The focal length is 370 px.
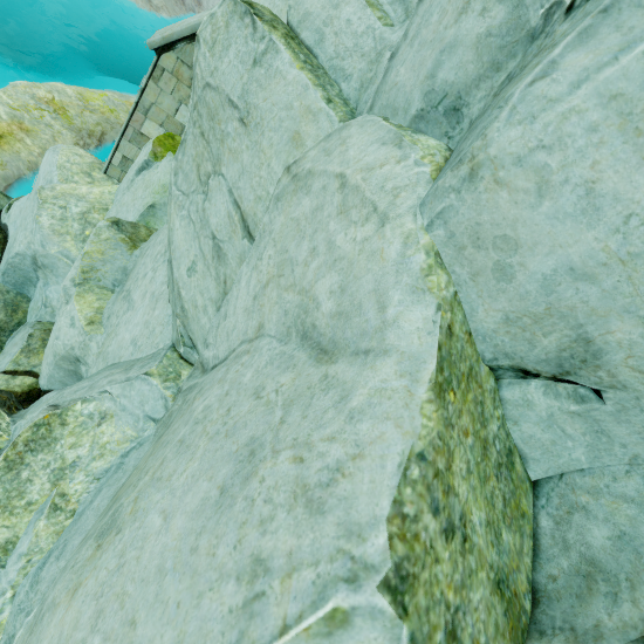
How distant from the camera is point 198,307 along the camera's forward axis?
3.09 m

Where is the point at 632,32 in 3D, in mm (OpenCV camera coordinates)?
(575, -535, 653)

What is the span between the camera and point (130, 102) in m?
19.8

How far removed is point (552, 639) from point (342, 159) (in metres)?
1.44

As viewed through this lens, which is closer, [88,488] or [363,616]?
[363,616]

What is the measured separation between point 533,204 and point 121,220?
6.33m

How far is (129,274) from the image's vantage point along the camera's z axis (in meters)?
5.55

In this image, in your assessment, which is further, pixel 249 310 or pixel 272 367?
pixel 249 310

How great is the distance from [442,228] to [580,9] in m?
0.55

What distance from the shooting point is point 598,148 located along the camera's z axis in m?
0.70

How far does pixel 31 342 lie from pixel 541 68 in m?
8.95

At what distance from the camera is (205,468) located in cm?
109

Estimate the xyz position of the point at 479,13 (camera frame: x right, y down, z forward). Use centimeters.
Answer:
(43, -85, 98)

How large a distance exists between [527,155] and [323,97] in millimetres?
1526

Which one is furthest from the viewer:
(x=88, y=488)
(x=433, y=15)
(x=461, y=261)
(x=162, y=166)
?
(x=162, y=166)

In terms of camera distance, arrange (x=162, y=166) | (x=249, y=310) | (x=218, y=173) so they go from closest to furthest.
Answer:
(x=249, y=310), (x=218, y=173), (x=162, y=166)

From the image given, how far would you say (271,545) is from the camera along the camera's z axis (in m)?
0.75

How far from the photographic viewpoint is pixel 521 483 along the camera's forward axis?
1107 mm

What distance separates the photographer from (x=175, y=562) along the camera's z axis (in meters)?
0.88

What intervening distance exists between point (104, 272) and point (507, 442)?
601 cm

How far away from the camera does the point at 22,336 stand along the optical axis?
7.47 meters

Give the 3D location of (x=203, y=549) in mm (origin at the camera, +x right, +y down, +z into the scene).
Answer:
(-257, 494, 843)

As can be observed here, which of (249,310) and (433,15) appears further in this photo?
(249,310)
